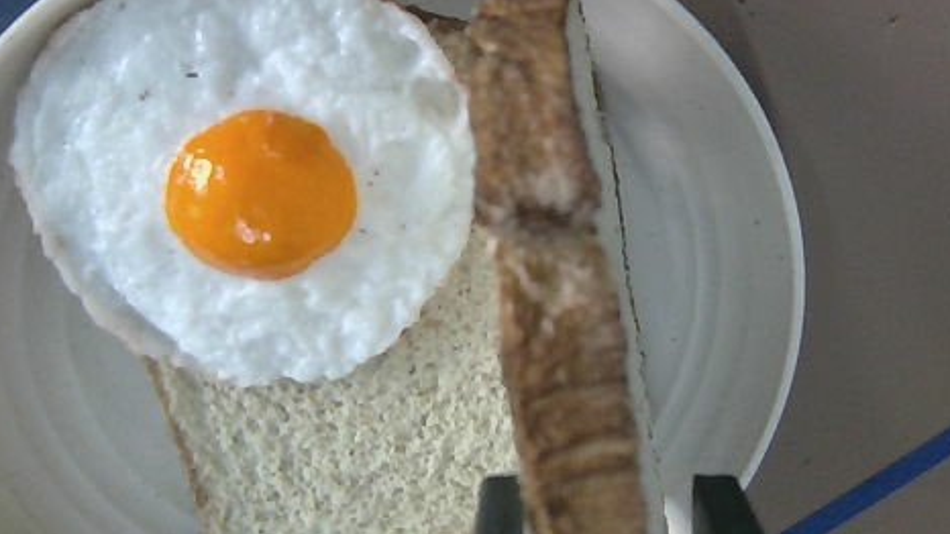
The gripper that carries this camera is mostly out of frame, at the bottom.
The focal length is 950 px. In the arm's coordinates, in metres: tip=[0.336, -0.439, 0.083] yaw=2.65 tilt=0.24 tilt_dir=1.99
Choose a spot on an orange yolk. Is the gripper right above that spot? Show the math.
Orange yolk: at (261, 186)
Where the gripper would land: (610, 532)
Offset right in the image ≈ -0.056 m
Offset up in the image ≈ 0.053 m
Image right, in the arm's axes = (cos(yaw), sin(yaw)) = (cos(2.65), sin(2.65)) = (-0.882, 0.472)
Image up, in the arm's axes = (-sin(yaw), cos(yaw)) = (-0.472, -0.882)
Move = offset right × image right + offset up × image up = -0.056 × (-0.882, 0.472) + 0.053 × (-0.472, -0.882) = (0.024, -0.073) m
New position = tip + move = (0.336, -0.439) + (0.024, -0.073) = (0.360, -0.512) m
Distance to move = √(0.024² + (-0.073)²) = 0.077 m
Lined up (within 0.02 m)? 0.077 ≥ 0.02, so no
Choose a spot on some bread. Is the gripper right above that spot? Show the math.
Bread: at (569, 359)
Where the gripper would land: (610, 532)
Offset right in the image ≈ -0.012 m
Offset up in the image ≈ 0.047 m
Image right, in the arm's axes = (cos(yaw), sin(yaw)) = (cos(2.65), sin(2.65)) = (-0.882, 0.472)
Image up, in the arm's axes = (-sin(yaw), cos(yaw)) = (-0.472, -0.882)
Move = offset right × image right + offset up × image up = -0.012 × (-0.882, 0.472) + 0.047 × (-0.472, -0.882) = (-0.012, -0.047) m
New position = tip + move = (0.336, -0.439) + (-0.012, -0.047) = (0.324, -0.486) m
Distance to move = √((-0.012)² + (-0.047)²) = 0.049 m
Lined up (within 0.02 m)? 0.049 ≥ 0.02, so no
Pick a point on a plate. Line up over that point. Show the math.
Plate: at (31, 420)
Where the gripper would land: (610, 532)
Offset right in the image ≈ -0.114 m
Offset up in the image ≈ -0.004 m
Image right, in the arm's axes = (cos(yaw), sin(yaw)) = (cos(2.65), sin(2.65)) = (-0.882, 0.472)
Image up, in the arm's axes = (-sin(yaw), cos(yaw)) = (-0.472, -0.882)
Move = offset right × image right + offset up × image up = -0.114 × (-0.882, 0.472) + (-0.004) × (-0.472, -0.882) = (0.102, -0.050) m
New position = tip + move = (0.336, -0.439) + (0.102, -0.050) = (0.438, -0.489) m
Distance to move = √(0.102² + (-0.050)²) = 0.114 m
Lined up to begin with (within 0.02 m)? 0.114 ≥ 0.02, so no
